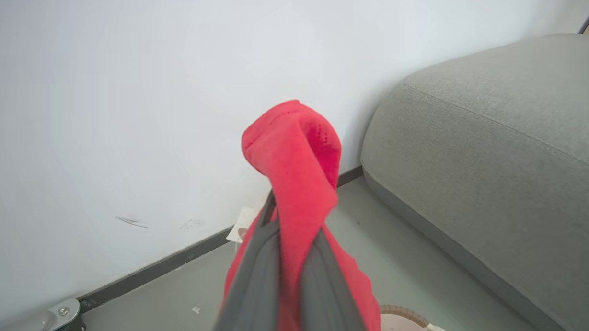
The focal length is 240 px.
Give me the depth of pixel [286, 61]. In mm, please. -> 388 millimeters.
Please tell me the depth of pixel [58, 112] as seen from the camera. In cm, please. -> 26.9 centimeters.
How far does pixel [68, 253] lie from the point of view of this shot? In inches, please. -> 14.1 inches.
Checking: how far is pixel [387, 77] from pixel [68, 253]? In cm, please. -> 70.2 centimeters.
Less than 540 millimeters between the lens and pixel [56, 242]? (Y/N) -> Y.
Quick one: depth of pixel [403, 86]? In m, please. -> 0.460 meters.
